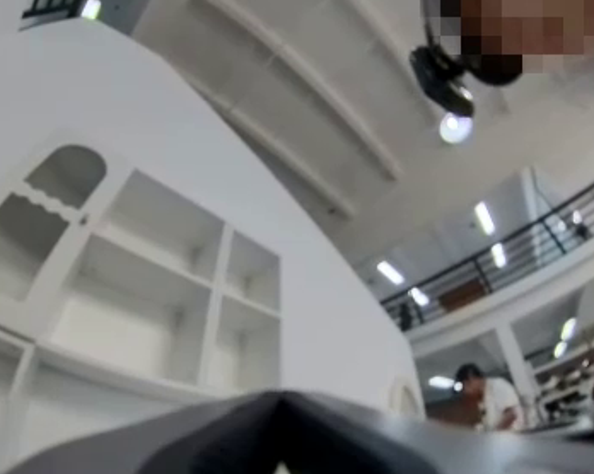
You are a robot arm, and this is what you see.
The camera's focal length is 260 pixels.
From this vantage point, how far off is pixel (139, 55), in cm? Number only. 167.3
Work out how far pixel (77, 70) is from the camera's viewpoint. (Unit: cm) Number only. 107.3
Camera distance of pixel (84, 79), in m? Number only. 1.082
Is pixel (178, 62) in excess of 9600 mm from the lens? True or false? false
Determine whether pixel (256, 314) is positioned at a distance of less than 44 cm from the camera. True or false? false
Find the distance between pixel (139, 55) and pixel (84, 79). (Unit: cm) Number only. 83.6
